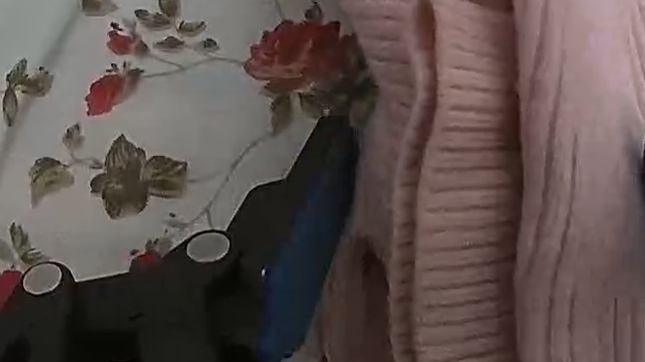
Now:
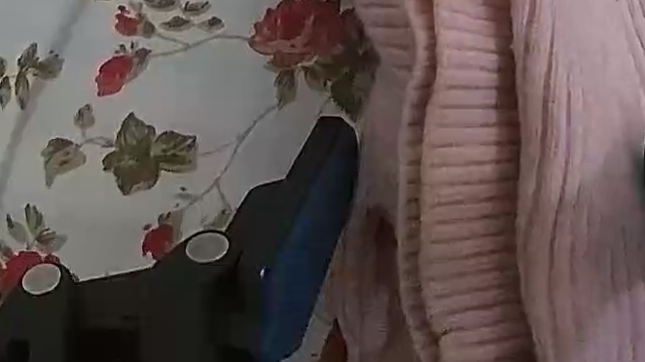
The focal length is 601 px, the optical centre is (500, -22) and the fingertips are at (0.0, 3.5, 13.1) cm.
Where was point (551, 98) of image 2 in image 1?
[555, 140]
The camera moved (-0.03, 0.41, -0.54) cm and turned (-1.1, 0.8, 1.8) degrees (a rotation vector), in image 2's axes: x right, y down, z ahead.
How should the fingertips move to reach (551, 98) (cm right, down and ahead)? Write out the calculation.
Match in image 1: (555, 140)
Lens distortion: too large to triangulate
Estimated depth ≈ 10.3 cm
Right of the camera = (x − centre x) × depth ÷ focal length = (551 − 500) × 10.3 ÷ 601 = 0.9 cm
Down from the camera = (y − centre y) × depth ÷ focal length = (98 − (-22)) × 10.3 ÷ 601 = 2.1 cm
From the fingertips = (right, down, depth) − fingertips = (0.9, 2.1, 10.3) − (0.0, 3.5, 13.1) = (0.9, -1.4, -2.8) cm
Is that point where the fingertips would close? no
